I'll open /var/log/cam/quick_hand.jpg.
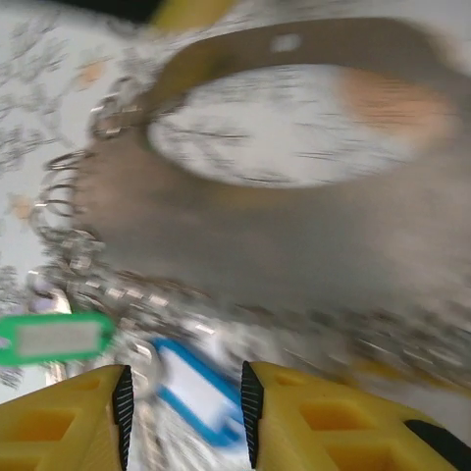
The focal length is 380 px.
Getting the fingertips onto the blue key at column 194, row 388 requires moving 0.4 centimeters to the right, 3.9 centimeters down and 3.4 centimeters forward.
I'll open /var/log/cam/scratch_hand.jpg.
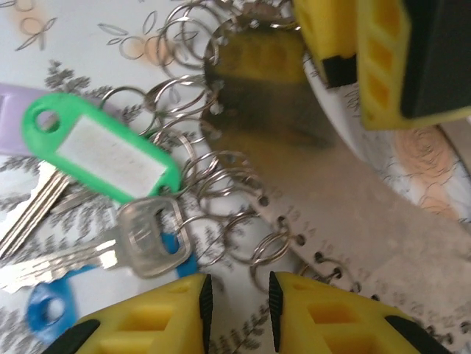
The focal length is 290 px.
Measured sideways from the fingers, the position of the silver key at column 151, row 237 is 3.0 centimeters to the left.
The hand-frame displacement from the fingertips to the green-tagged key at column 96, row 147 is 4.5 centimeters to the left, 4.2 centimeters up and 1.5 centimeters forward.
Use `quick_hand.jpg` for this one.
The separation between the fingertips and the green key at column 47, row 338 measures 7.2 centimeters.
